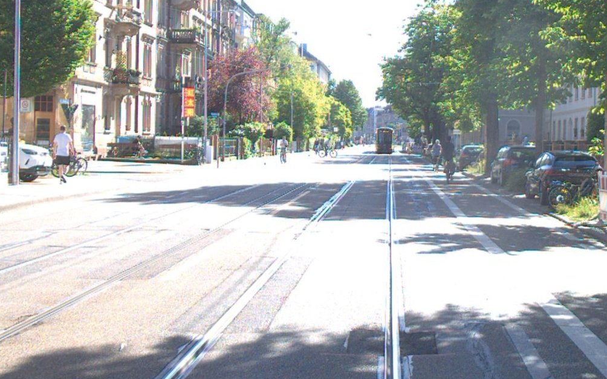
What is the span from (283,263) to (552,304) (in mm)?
4040

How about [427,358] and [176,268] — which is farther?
[176,268]

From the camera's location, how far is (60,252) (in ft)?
44.9

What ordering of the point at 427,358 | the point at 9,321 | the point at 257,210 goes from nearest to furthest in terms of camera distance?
the point at 427,358 → the point at 9,321 → the point at 257,210

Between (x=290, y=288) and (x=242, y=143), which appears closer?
(x=290, y=288)

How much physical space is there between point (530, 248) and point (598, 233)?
13.5ft

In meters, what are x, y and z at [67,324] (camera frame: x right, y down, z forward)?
(-1.95, 1.06, 8.32)

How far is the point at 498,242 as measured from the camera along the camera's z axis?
609 inches

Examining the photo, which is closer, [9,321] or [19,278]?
[9,321]

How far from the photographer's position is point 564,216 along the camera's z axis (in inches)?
860

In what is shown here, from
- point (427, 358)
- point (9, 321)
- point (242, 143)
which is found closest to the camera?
point (427, 358)

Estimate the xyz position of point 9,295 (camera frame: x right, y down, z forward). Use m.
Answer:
(-2.86, 0.98, 9.83)

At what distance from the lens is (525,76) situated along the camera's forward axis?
108ft

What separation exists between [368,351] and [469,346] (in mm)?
789

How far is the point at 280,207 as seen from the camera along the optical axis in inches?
879

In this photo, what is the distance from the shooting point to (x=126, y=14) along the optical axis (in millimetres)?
62844

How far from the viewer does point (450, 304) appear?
9.21 m

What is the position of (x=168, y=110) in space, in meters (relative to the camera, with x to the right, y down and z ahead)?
(-10.26, -5.77, 75.15)

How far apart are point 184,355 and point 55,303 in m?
2.61

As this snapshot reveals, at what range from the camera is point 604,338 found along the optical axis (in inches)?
307

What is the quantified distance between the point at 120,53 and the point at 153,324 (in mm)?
53935

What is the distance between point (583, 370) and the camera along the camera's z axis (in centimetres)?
680

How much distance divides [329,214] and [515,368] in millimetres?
13829
